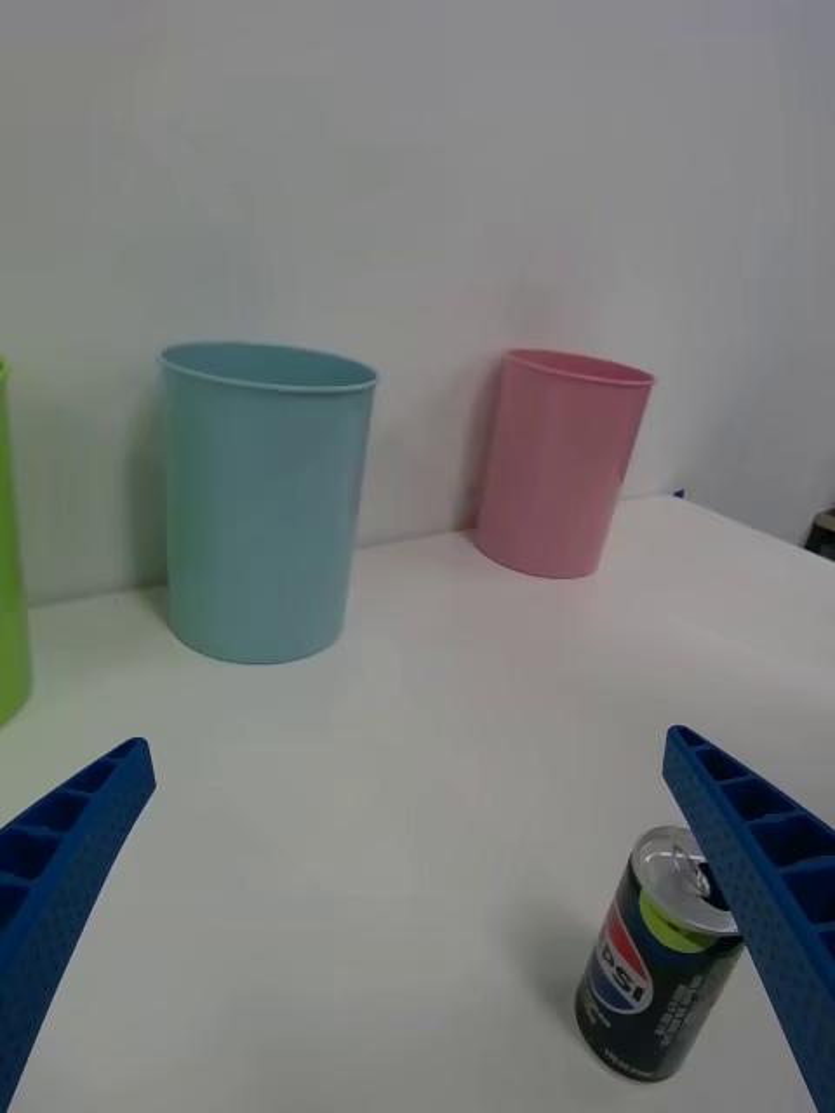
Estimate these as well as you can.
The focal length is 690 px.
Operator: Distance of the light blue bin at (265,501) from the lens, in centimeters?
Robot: Looks like 48.7 centimeters.
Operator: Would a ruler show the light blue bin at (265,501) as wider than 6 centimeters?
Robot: yes
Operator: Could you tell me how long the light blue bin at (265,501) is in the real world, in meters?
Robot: I'd put the light blue bin at (265,501) at 0.267 meters.
